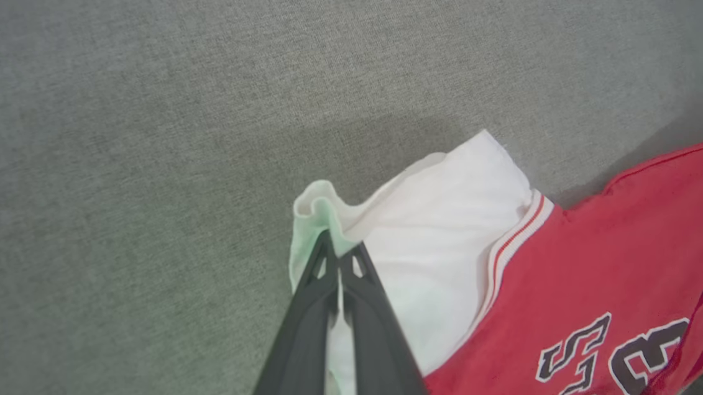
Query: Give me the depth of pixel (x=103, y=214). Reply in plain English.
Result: I'd estimate 12.6 centimetres.
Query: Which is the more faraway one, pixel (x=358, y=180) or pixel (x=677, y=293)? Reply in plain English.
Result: Pixel (x=677, y=293) is the farther one.
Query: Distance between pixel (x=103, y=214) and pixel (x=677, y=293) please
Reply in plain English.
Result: About 37.5 centimetres, straight-line.
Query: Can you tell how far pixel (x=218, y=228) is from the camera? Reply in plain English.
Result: 13.9 centimetres or so.
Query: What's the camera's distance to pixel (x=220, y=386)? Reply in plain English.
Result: The camera is 14.1 centimetres from pixel (x=220, y=386).
